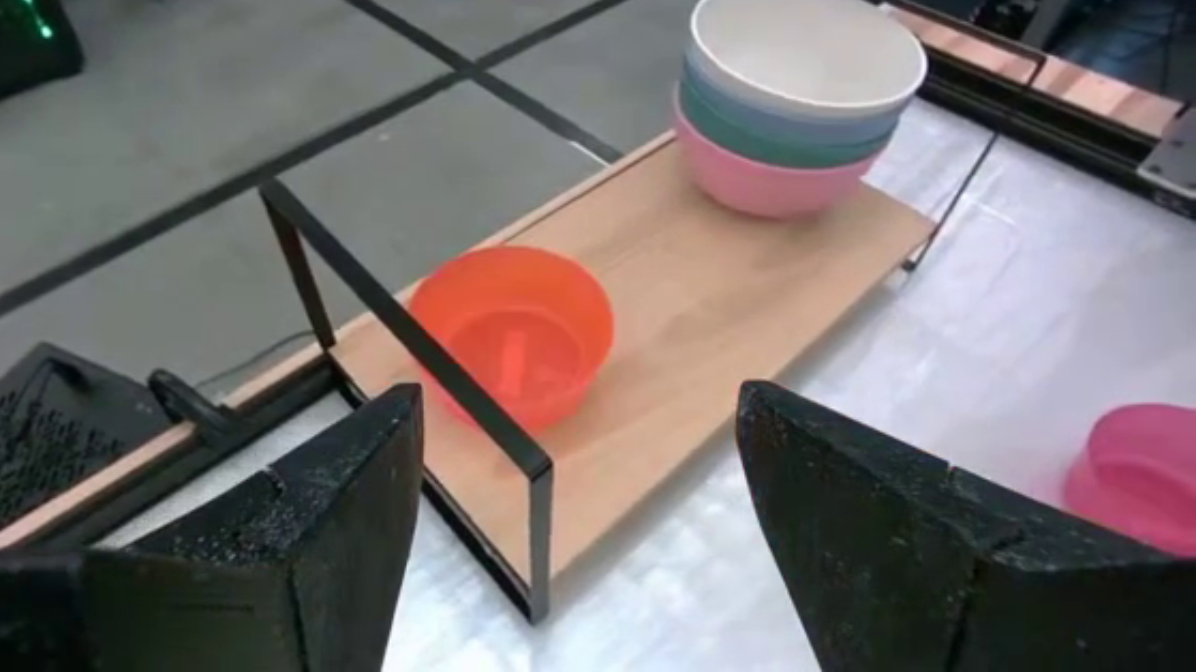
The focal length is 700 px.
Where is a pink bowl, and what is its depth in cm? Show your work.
Location: (760, 189)
Edges: (684, 149), (849, 192)
Size in pixels = sqrt((849 - 684)**2 + (192 - 149)**2) = 171 px
True size ~ 11.6 cm
Depth = focal length * true size / size in pixels = 700 * 11.6 / 171 = 47.5 cm
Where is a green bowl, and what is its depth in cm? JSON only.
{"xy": [799, 157], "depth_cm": 43.6}
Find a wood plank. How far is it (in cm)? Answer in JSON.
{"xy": [732, 285], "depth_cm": 47.2}
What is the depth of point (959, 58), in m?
0.733
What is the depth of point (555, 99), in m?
2.116
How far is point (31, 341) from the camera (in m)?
1.534
